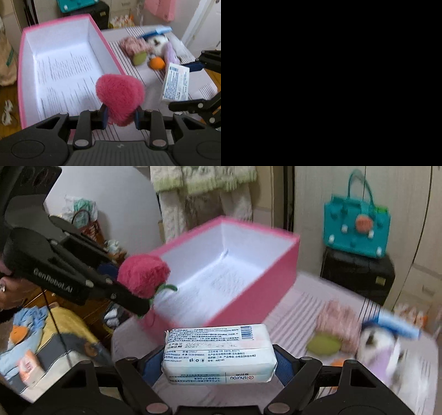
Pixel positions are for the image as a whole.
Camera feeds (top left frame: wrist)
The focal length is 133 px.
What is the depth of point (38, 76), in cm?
33.0
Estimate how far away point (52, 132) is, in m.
0.07
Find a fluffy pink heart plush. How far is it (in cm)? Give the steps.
Pixel: (120, 96)
Edge pixels: (105, 105), (142, 84)
Apparent span = sqrt((142 - 105)^2 + (105 - 84)^2) = 43 px
Real span: about 4.5 cm
Depth = focal length * real span / apparent span = 133 * 4.5 / 43 = 13.9 cm
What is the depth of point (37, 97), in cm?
29.0
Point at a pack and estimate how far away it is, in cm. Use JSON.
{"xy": [176, 83], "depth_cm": 19.4}
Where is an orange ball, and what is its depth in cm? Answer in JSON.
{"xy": [157, 64], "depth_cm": 39.2}
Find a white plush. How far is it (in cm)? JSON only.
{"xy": [157, 42], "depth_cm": 41.0}
